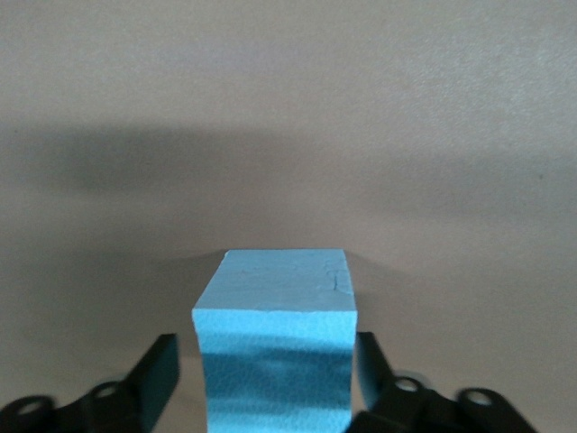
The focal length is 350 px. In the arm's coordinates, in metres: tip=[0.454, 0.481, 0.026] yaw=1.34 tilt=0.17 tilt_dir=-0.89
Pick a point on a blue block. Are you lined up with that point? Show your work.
Blue block: pixel (275, 311)
Where the gripper would land: (267, 344)
Offset right in the picture: about 0.010 m
Offset up in the picture: about 0.038 m
Picture right, in the arm's axes = (cos(yaw), sin(yaw)) = (cos(1.34), sin(1.34)) = (0.229, 0.973)
Picture up, in the arm's axes = (-sin(yaw), cos(yaw)) = (-0.973, 0.229)
Move = offset right * picture right + offset up * picture up = 0.010 * (0.229, 0.973) + 0.038 * (-0.973, 0.229) = (-0.035, 0.018) m
Goal = tip + move = (0.454, 0.481) + (-0.035, 0.018) = (0.419, 0.499) m
Length of the move = sqrt((-0.035)^2 + 0.018^2) = 0.039 m
Lined up (within 0.02 m)? 0.039 >= 0.02, so no
